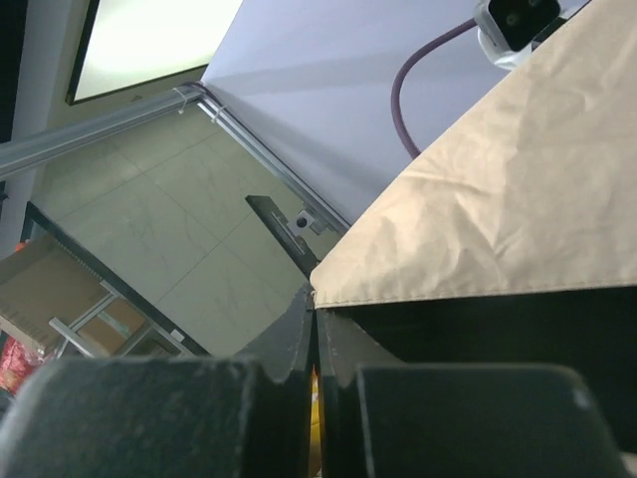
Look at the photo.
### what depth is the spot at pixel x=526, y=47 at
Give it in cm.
26.6

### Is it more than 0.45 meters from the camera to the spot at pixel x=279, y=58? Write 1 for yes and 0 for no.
1

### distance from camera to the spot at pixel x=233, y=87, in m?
0.786

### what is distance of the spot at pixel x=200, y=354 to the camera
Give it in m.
2.439

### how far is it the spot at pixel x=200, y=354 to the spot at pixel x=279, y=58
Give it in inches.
83.4

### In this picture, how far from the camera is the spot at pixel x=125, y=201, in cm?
255.9

